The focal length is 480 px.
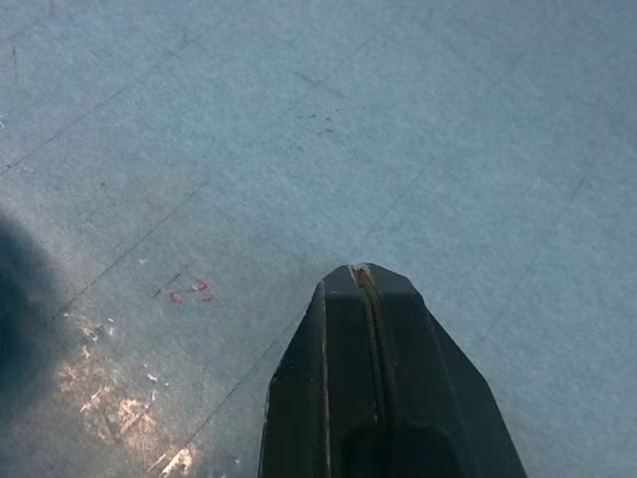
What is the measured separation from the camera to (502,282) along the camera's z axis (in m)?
0.115

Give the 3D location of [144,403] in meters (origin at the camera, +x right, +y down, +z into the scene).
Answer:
(-0.033, 0.031, 0.089)

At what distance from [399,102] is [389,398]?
0.101m

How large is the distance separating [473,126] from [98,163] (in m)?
0.102

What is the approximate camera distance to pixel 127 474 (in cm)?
8.4

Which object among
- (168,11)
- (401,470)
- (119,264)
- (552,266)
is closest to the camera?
(401,470)

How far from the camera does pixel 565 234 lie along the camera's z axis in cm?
12.7

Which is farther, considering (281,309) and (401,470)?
(281,309)

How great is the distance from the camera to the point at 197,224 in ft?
0.354

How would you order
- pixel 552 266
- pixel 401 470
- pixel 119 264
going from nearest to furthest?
1. pixel 401 470
2. pixel 119 264
3. pixel 552 266

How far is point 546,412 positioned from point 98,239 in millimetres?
101

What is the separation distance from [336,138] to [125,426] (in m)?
0.084

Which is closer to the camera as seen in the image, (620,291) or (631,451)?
(631,451)

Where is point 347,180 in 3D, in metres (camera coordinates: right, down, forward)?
(0.007, -0.015, 0.122)

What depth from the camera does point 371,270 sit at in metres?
0.091

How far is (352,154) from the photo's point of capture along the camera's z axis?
0.413 ft

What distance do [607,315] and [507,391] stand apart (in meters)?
0.041

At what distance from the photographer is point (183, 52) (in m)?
0.140

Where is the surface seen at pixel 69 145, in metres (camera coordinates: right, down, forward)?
(-0.060, -0.022, 0.112)

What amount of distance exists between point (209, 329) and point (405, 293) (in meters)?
0.041

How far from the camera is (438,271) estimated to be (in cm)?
11.4

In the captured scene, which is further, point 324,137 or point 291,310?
point 324,137

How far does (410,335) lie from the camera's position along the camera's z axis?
2.88 inches
